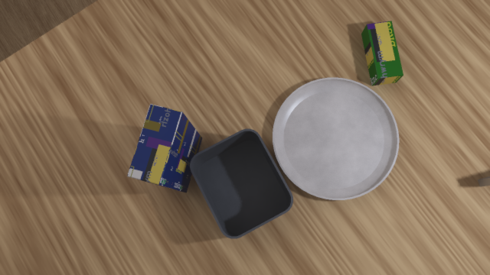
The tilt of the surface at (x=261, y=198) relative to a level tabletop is 0°.
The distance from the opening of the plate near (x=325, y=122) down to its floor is 0.5 in.
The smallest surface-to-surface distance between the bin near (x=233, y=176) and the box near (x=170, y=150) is 0.3 in.
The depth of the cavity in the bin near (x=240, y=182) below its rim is 2.5 in.
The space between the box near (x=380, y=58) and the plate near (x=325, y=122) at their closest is 0.4 in.
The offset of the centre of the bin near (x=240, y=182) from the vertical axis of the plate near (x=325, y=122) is 5.6 in.
